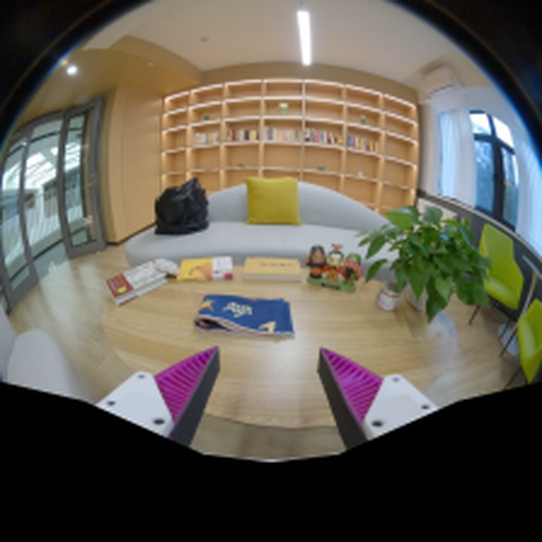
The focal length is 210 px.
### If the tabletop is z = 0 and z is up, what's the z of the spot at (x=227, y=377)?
approx. 0.0 cm

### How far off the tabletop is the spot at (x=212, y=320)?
approx. 1.6 cm

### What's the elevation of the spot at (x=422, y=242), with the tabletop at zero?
approx. 23.7 cm

